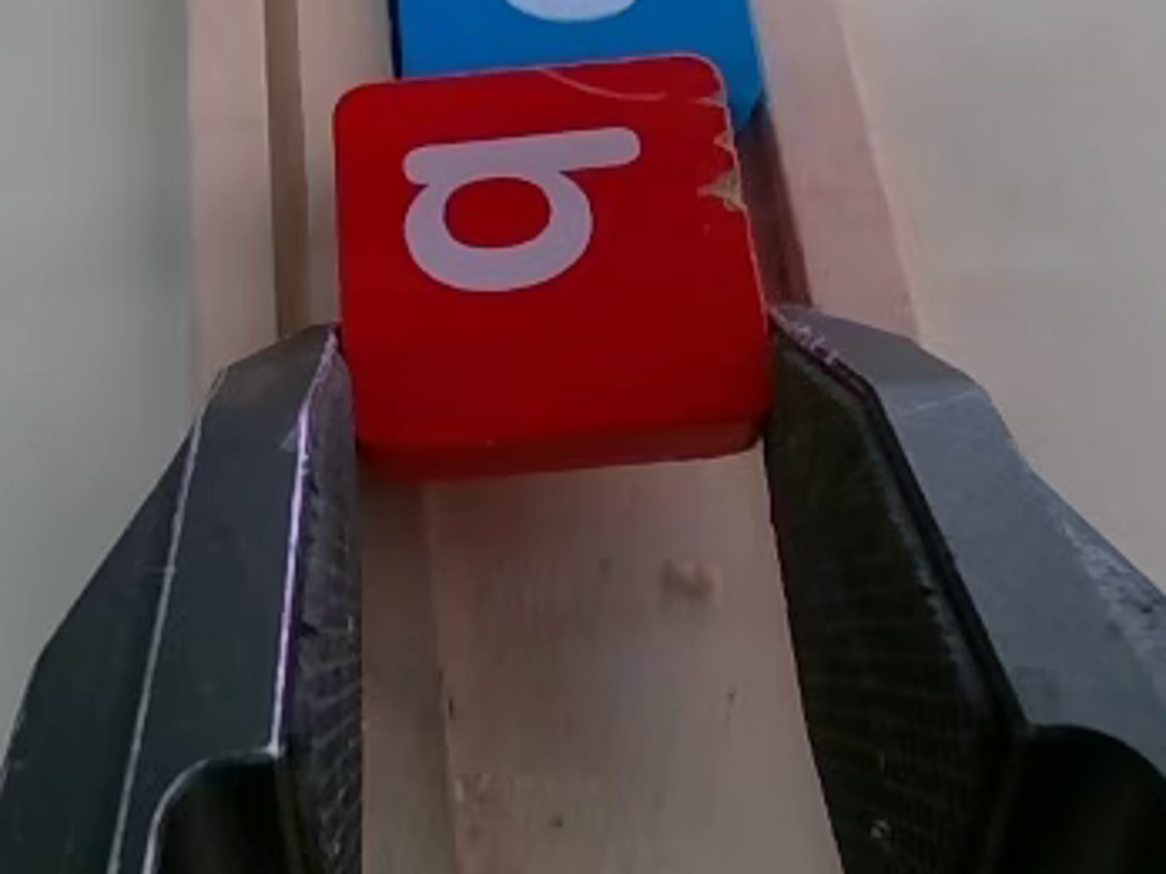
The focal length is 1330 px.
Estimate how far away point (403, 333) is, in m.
0.093
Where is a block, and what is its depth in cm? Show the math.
Location: (547, 282)
Endpoints: (338, 287), (752, 250)
Size in pixels = √((752 − 338)² + (287 − 250)²) = 416 px
True size ≈ 3.0 cm
Depth = focal length × true size ÷ size in pixels = 1330 × 3.0 ÷ 416 = 9.6 cm
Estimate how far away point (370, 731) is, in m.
0.096
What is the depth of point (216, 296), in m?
0.110
